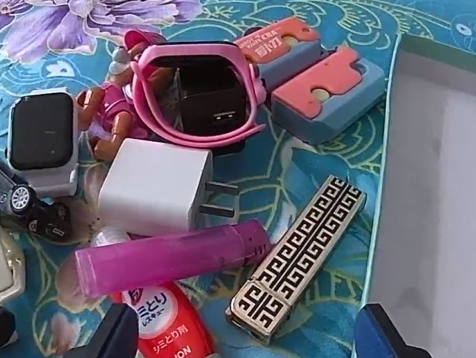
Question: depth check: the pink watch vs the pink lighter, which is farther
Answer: the pink watch

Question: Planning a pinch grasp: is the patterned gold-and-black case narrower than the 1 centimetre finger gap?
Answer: no

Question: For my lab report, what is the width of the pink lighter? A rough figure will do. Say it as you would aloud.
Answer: two centimetres

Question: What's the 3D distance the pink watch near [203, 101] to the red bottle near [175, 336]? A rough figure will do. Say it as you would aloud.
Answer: ten centimetres

